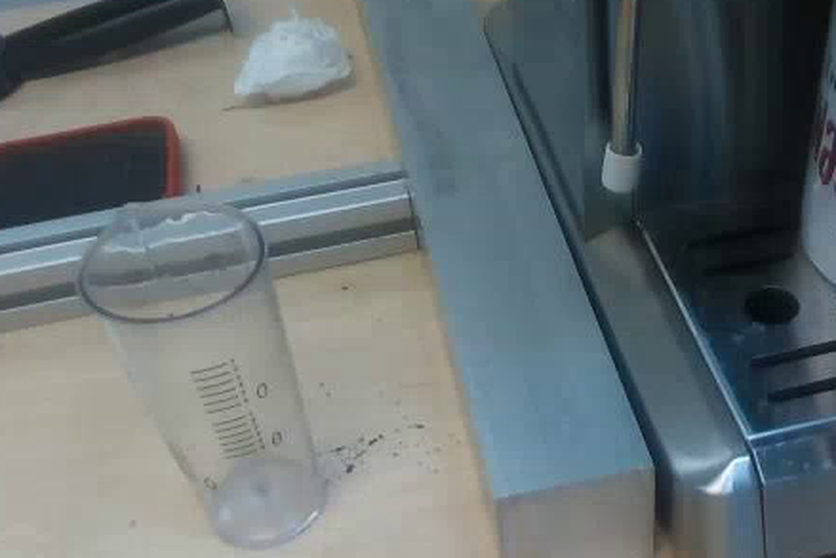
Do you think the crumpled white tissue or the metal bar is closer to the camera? The metal bar
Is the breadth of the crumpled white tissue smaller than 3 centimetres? No
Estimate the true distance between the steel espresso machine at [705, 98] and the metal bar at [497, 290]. 10 centimetres
